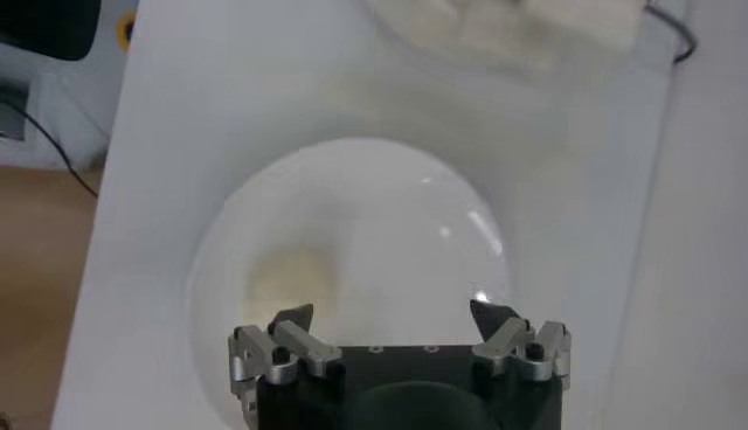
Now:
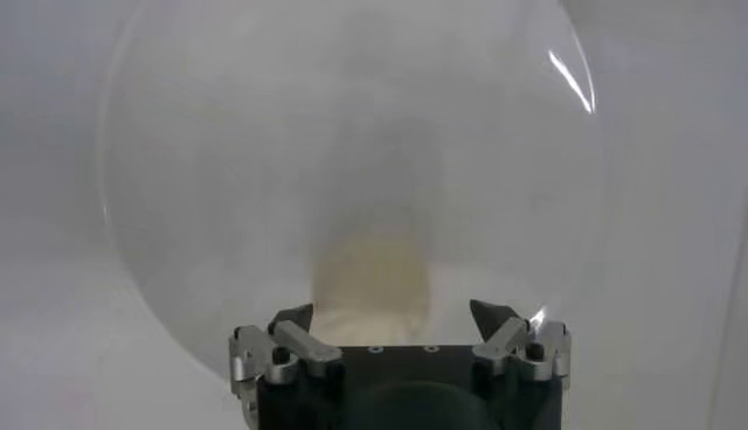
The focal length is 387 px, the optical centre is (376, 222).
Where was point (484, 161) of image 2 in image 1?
[430, 296]
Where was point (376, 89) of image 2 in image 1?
[361, 249]
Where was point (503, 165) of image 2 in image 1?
[443, 299]
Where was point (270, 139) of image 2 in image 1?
[290, 281]
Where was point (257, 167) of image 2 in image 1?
[280, 298]
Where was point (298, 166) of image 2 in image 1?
[306, 298]
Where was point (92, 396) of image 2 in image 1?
out of view
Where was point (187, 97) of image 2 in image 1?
[242, 256]
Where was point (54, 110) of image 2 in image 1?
[157, 259]
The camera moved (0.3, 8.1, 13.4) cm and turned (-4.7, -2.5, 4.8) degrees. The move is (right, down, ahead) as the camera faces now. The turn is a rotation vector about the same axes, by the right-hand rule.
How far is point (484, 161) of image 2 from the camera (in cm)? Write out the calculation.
Same point in image 1: (430, 296)
Lens distortion: small
Without the rotation = (430, 296) rotated by (4.7, 2.5, -4.8) degrees = (451, 259)
Parallax in y = 259 - 161 = 98 px
Pixels from centre = 259 - 222 = 37 px
Depth = (focal length · move down - pixels from centre · move ahead) / parallax = (387 · 8.1 - 37 · 13.4) / 98 = (3134.7 - 495.8) / 98 = 2638.9 / 98 = 26.9 cm
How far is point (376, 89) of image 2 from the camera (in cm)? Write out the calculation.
Same point in image 1: (361, 249)
Lens distortion: small
Without the rotation = (361, 249) rotated by (4.7, 2.5, -4.8) degrees = (379, 218)
Parallax in y = 218 - 89 = 129 px
Pixels from centre = 218 - 222 = -4 px
Depth = (focal length · move down - pixels from centre · move ahead) / parallax = (387 · 8.1 - (-4) · 13.4) / 129 = (3134.7 - (-53.6)) / 129 = 3188.3 / 129 = 24.7 cm
